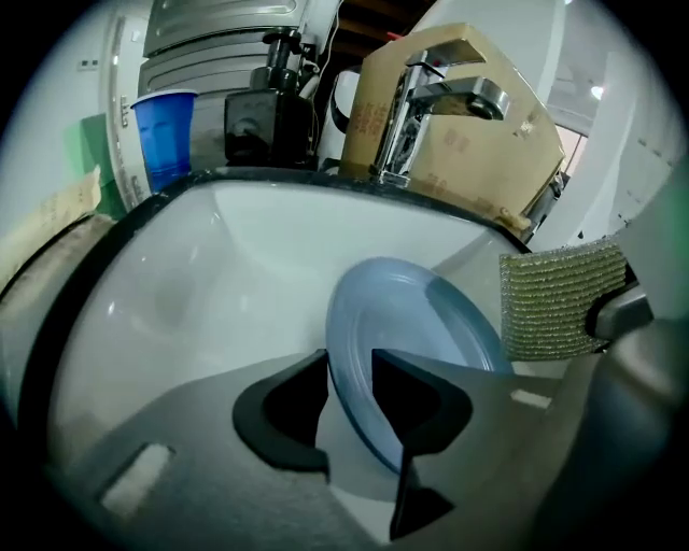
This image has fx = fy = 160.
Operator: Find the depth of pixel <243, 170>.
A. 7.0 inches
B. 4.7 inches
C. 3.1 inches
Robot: B
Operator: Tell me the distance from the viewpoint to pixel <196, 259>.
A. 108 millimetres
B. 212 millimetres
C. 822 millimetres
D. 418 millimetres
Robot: A
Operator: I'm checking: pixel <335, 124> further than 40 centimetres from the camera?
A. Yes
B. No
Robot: A
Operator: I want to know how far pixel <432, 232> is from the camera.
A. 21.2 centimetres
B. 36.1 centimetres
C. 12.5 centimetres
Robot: A
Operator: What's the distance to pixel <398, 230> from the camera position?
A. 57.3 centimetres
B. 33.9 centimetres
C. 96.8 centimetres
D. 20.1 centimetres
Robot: D
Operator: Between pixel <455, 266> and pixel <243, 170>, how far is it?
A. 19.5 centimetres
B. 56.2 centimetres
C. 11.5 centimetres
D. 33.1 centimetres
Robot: D
